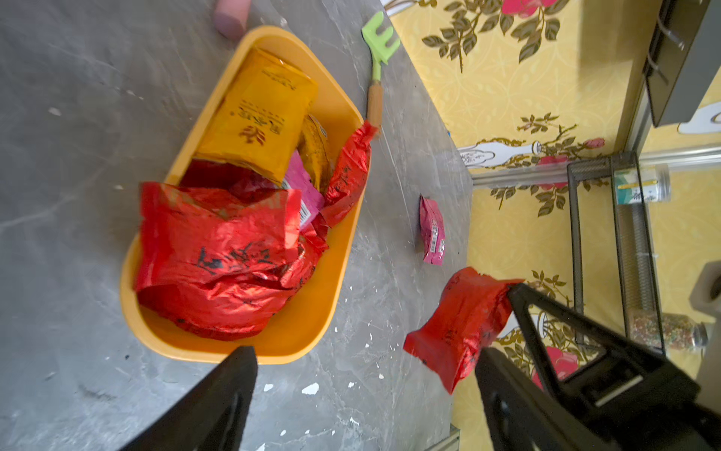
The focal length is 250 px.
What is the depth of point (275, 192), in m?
0.171
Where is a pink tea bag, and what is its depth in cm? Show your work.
Location: (432, 218)
Edges: (430, 199), (435, 264)
Apparent size = √((435 − 430)² + (264 − 199)²) = 65 px
Physical size ≈ 13.4 cm
Distance = focal length × physical size / apparent size = 250 × 13.4 / 65 = 51.5 cm
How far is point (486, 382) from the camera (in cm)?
8.5
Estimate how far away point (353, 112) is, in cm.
27.9
